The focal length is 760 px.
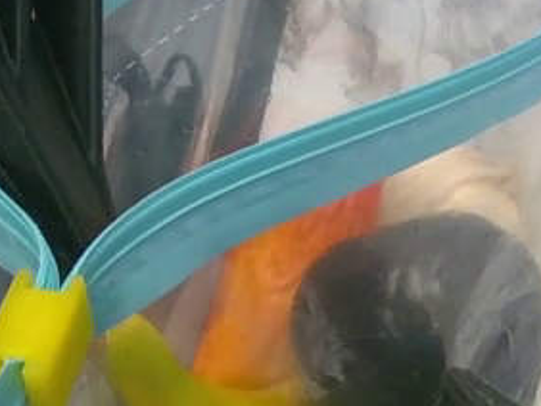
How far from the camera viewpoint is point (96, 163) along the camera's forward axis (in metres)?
0.139

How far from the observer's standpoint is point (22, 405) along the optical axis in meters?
0.080

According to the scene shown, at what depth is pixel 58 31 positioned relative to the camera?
153mm

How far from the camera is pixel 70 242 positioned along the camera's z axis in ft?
0.399

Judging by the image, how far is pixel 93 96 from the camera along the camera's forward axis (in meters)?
0.146

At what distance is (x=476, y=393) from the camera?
0.121 metres

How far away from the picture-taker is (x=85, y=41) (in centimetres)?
15.2
